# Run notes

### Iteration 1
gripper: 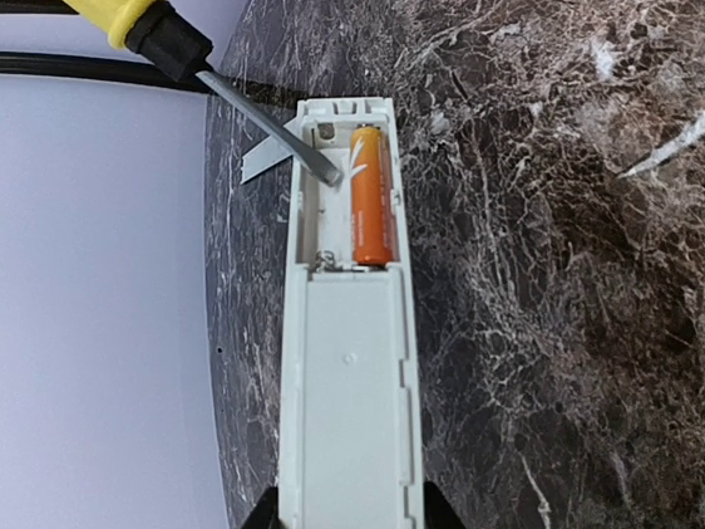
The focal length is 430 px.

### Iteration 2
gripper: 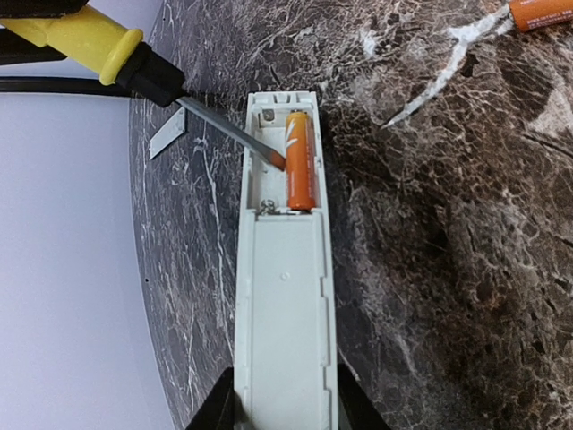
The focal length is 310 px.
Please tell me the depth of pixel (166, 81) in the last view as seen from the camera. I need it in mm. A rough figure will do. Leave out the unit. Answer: 78
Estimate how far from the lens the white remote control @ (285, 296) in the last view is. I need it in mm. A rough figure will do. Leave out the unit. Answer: 85
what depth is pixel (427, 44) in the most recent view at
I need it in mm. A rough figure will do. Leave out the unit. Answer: 90
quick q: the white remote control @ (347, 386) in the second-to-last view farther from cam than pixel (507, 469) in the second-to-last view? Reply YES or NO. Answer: NO
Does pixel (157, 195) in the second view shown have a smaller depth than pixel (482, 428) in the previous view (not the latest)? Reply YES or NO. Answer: NO
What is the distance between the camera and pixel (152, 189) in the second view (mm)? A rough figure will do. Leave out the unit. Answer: 404
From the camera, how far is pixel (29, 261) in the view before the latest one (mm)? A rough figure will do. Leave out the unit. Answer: 480
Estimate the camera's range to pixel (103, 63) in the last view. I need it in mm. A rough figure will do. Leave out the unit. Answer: 67
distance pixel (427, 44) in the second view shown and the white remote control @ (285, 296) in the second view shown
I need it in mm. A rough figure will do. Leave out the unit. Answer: 100
